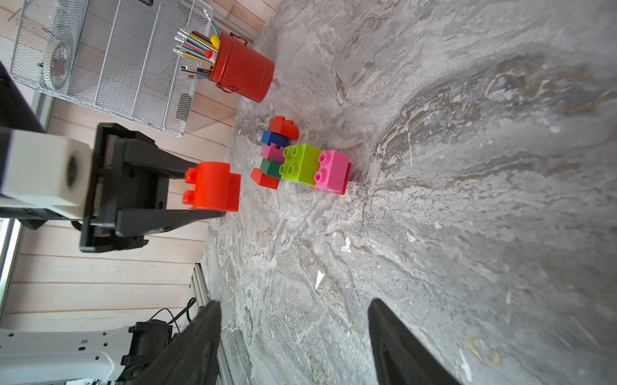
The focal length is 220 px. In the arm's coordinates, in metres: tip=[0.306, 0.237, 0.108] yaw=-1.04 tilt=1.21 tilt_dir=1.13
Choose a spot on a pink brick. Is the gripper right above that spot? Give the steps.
Pink brick: pixel (331, 181)
Where the gripper would land: (416, 307)
Gap right in the picture ~ -0.034 m
Gap up in the picture ~ 0.091 m
Picture right, in the arm's axes = (cos(yaw), sin(yaw)) = (cos(-1.04), sin(-1.04)) = (0.506, -0.862)
Picture up, in the arm's axes = (-sin(yaw), cos(yaw)) = (0.862, 0.506)
Move = gap right * picture right + gap up * picture up = -0.034 * (0.506, -0.862) + 0.091 * (0.862, 0.506) = (0.061, 0.075) m
New position = tip + move = (0.306, 0.237) + (0.061, 0.075) = (0.367, 0.312) m
Length of the move = sqrt(0.061**2 + 0.075**2) = 0.097 m
Lined up (within 0.02 m)? 0.097 >= 0.02, so no
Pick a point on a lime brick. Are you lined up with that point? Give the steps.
Lime brick: pixel (300, 166)
Where the gripper would land: (416, 307)
Gap right in the picture ~ -0.046 m
Gap up in the picture ~ 0.103 m
Picture right, in the arm's axes = (cos(yaw), sin(yaw)) = (cos(-1.04), sin(-1.04)) = (0.506, -0.862)
Picture up, in the arm's axes = (-sin(yaw), cos(yaw)) = (0.862, 0.506)
Move = gap right * picture right + gap up * picture up = -0.046 * (0.506, -0.862) + 0.103 * (0.862, 0.506) = (0.066, 0.092) m
New position = tip + move = (0.306, 0.237) + (0.066, 0.092) = (0.372, 0.329) m
Length of the move = sqrt(0.066**2 + 0.092**2) = 0.113 m
Lined up (within 0.02 m)? 0.113 >= 0.02, so no
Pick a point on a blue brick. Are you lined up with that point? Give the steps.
Blue brick: pixel (271, 138)
Where the gripper would land: (416, 307)
Gap right in the picture ~ -0.160 m
Gap up in the picture ~ 0.210 m
Picture right, in the arm's axes = (cos(yaw), sin(yaw)) = (cos(-1.04), sin(-1.04)) = (0.506, -0.862)
Picture up, in the arm's axes = (-sin(yaw), cos(yaw)) = (0.862, 0.506)
Move = gap right * picture right + gap up * picture up = -0.160 * (0.506, -0.862) + 0.210 * (0.862, 0.506) = (0.100, 0.244) m
New position = tip + move = (0.306, 0.237) + (0.100, 0.244) = (0.406, 0.481) m
Length of the move = sqrt(0.100**2 + 0.244**2) = 0.264 m
Lined up (within 0.02 m)? 0.264 >= 0.02, so no
